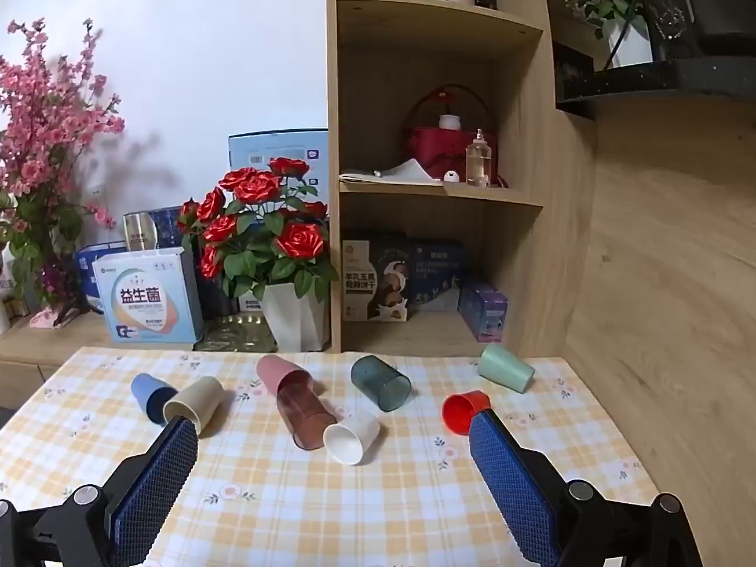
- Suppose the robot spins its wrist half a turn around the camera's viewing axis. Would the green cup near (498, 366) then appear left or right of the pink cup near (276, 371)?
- left
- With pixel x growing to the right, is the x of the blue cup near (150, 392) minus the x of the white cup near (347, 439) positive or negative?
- negative
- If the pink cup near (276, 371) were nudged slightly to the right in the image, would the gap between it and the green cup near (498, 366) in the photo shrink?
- yes
